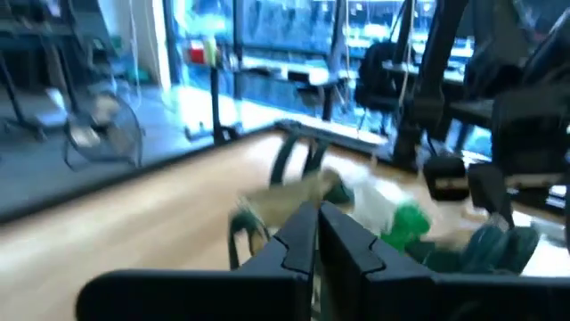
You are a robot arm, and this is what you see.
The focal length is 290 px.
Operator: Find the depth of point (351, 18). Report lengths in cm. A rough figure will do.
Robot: Close to 332 cm.
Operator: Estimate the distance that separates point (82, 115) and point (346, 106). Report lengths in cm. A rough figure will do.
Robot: About 237 cm apart.
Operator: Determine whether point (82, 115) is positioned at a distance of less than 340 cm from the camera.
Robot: Yes.
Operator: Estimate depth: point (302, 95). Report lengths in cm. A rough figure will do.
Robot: Point (302, 95) sits about 331 cm away.
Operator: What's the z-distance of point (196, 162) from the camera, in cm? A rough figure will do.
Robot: The depth is 63 cm.
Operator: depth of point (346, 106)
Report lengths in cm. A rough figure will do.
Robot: Roughly 285 cm.
